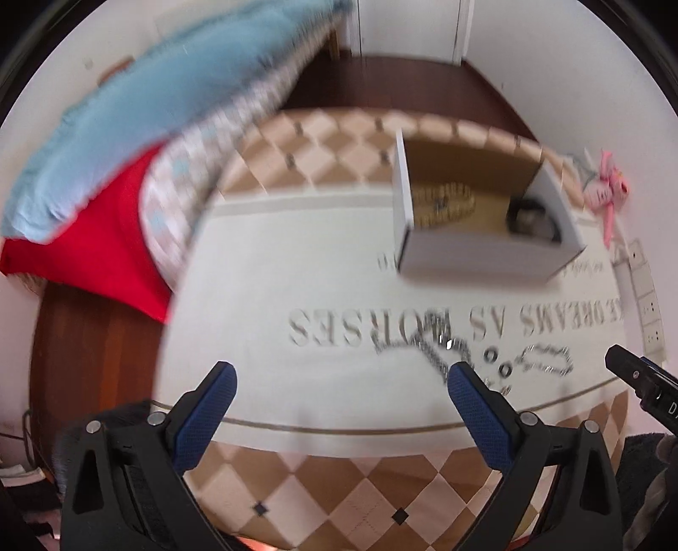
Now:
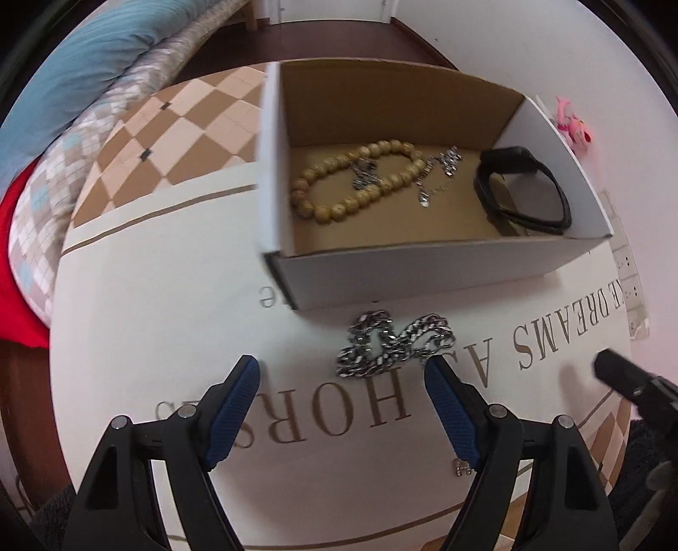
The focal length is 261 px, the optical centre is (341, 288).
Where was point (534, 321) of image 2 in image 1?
[537, 305]
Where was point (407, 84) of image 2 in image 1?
[469, 151]
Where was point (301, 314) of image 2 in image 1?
[400, 273]
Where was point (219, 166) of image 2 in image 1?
[351, 183]
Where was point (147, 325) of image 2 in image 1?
[297, 267]
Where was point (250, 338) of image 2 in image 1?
[369, 282]
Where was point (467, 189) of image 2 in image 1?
[501, 219]
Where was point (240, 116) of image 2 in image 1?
[361, 151]
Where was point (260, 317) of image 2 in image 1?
[377, 271]
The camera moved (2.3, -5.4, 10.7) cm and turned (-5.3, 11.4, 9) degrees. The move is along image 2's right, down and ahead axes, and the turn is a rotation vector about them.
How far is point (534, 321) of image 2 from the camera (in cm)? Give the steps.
In image 1: (537, 305)
Lens distortion: too large to triangulate
Depth ≈ 14.1 cm
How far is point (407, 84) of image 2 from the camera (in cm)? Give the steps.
In image 1: (469, 151)
Lens distortion: too large to triangulate
Depth ≈ 11.9 cm
